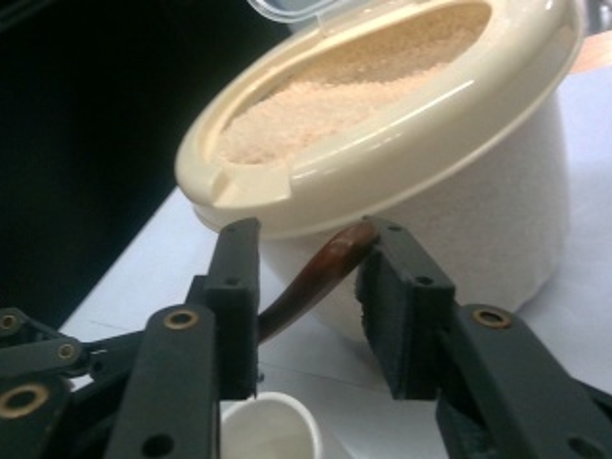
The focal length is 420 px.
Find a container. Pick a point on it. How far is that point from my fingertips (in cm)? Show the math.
Where the fingertips would meet: pixel (305, 253), depth ≈ 11.2 cm
Container: pixel (435, 155), depth ≈ 13.6 cm
Ahead = object depth − fingertip depth = 13.6 − 11.2 = 2.4 cm
Right of the fingertips ≈ 4.4 cm
Down from the fingertips ≈ -3.0 cm
Distance = √(ahead² + right² + down²) = √(2.4² + 4.4² + (-3.0)²) = 5.8 cm
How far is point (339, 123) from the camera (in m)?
0.202
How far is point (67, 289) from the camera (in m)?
1.093
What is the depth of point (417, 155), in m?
0.135
